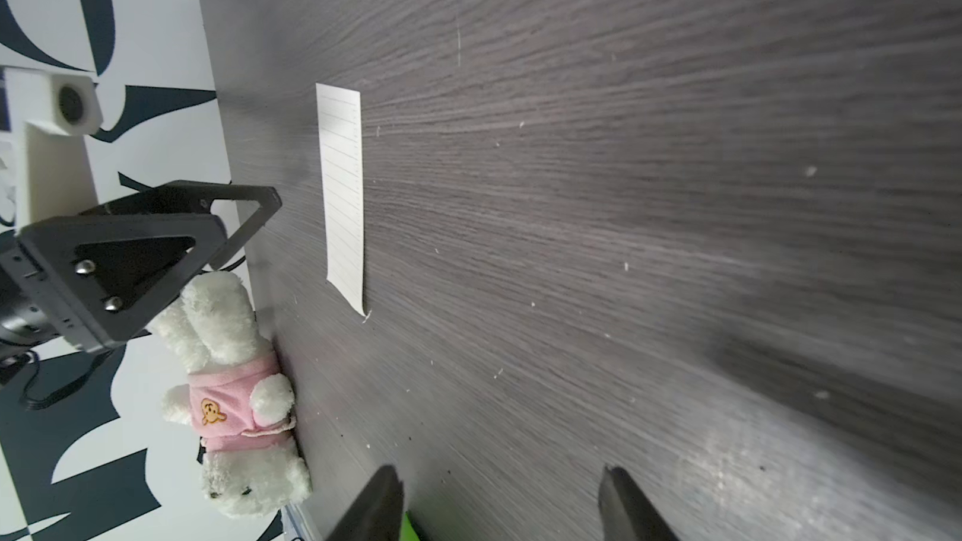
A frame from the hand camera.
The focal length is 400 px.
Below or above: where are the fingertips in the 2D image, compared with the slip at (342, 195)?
below

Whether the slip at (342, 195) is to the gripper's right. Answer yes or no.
no

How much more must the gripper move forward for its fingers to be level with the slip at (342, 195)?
roughly 20.3 cm

